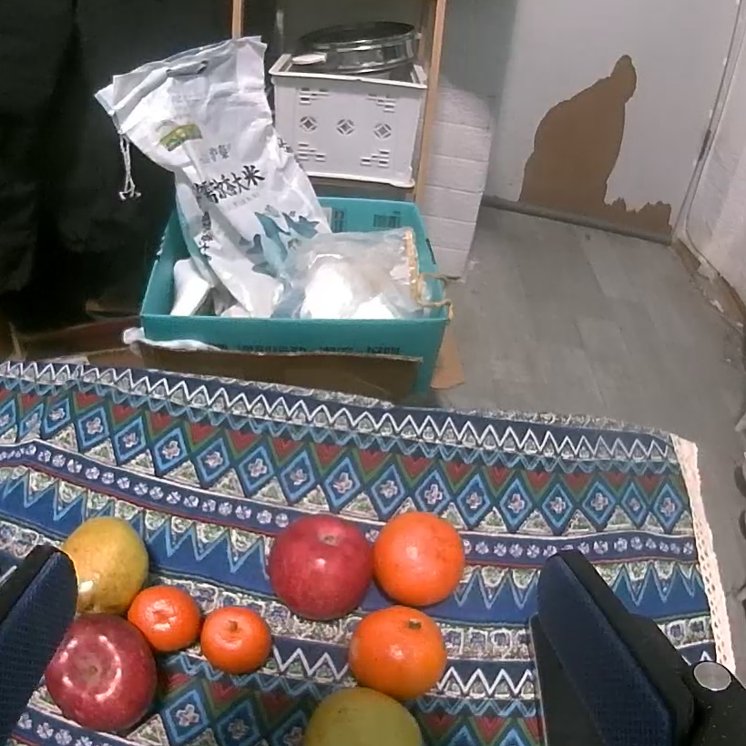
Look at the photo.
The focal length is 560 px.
Operator: Tell me the width of the red apple near <322, 556> in the real world. Round it.
Robot: 7 centimeters
Operator: Please report the distance between the lens and the pear near <363, 740>. Round it.
Robot: 26 centimeters
